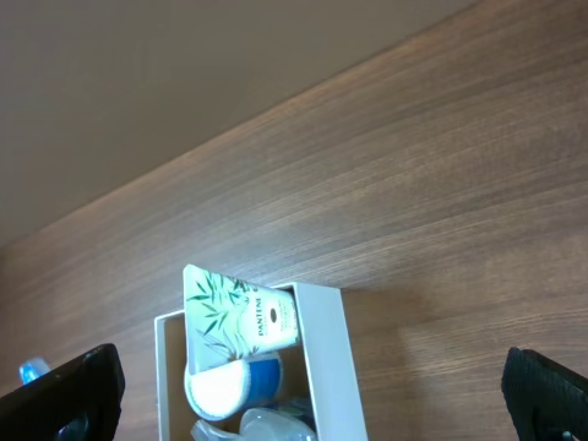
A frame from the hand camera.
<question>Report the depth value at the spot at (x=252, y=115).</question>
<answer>About 581 mm.</answer>
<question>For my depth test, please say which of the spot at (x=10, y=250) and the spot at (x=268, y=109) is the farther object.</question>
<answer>The spot at (x=10, y=250) is farther.</answer>
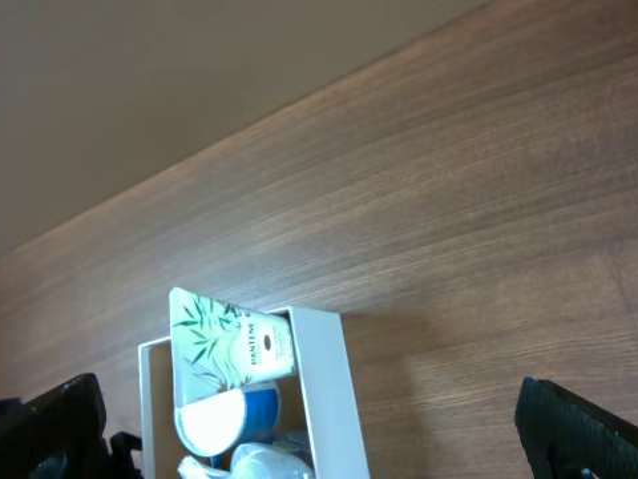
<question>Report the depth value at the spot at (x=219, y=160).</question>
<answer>About 586 mm.</answer>
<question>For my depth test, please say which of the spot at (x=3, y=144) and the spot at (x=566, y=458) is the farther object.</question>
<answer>The spot at (x=3, y=144) is farther.</answer>
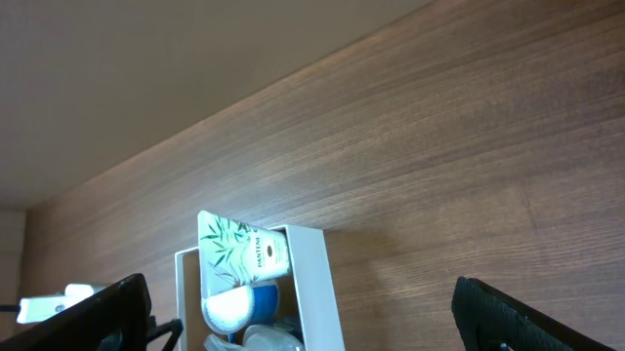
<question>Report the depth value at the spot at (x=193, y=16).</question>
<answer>About 410 mm.</answer>
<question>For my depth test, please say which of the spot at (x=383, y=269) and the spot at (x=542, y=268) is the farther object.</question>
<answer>The spot at (x=383, y=269) is farther.</answer>
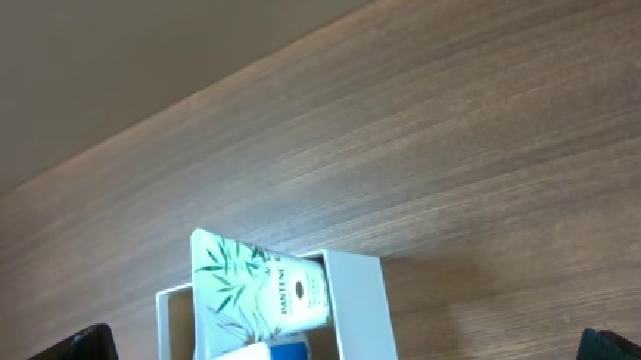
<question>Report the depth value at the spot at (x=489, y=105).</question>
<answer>About 431 mm.</answer>
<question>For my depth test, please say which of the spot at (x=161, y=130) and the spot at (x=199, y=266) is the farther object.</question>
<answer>The spot at (x=161, y=130) is farther.</answer>
